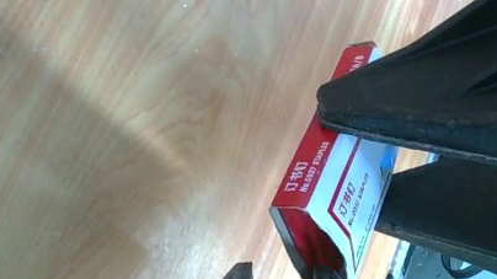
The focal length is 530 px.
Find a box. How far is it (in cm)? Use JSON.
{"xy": [325, 205], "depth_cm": 12.8}
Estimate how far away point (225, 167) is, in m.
0.168
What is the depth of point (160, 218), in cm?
14.9
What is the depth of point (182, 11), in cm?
14.2
